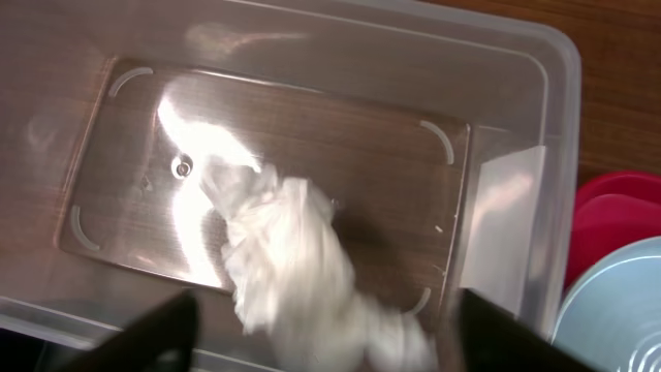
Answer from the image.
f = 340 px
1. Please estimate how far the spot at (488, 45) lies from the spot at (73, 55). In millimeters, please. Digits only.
282
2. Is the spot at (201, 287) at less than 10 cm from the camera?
No.
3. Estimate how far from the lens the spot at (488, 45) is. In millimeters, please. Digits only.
161
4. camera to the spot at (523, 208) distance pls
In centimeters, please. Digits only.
16.0
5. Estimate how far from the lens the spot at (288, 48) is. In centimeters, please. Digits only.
20.5
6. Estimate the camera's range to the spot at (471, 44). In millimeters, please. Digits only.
163
